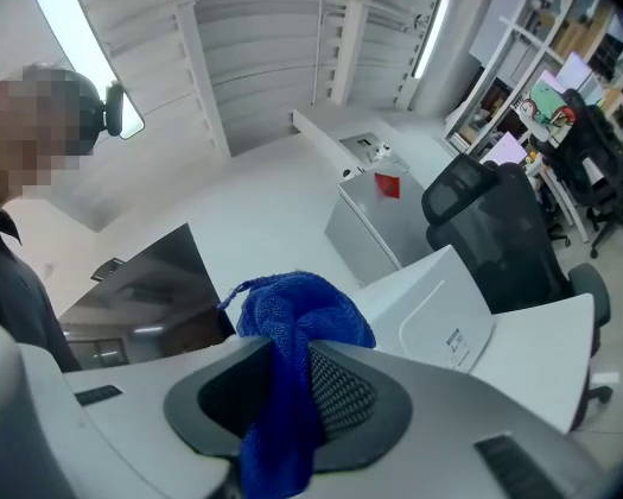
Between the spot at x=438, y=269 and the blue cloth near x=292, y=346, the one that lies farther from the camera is the spot at x=438, y=269.
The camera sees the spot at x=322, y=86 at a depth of 1.64m.
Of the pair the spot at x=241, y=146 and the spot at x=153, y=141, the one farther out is the spot at x=241, y=146.
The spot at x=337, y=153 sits 1.58m from the camera.
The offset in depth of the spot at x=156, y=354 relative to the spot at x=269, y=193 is -0.98m.
